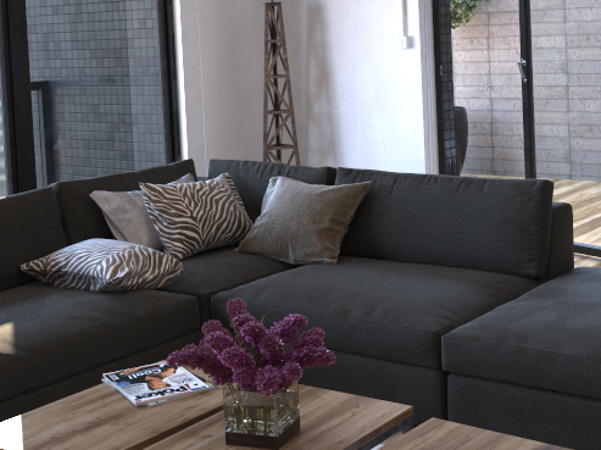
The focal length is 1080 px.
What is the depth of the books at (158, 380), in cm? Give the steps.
Edges: (102, 376), (214, 386)
Real size ≈ 29.7 cm
Size in the image = √((214 − 102)² + (386 − 376)²) = 112 px
Depth = focal length × real size ÷ size in the image = 1080 × 29.7 ÷ 112 = 286.4 cm
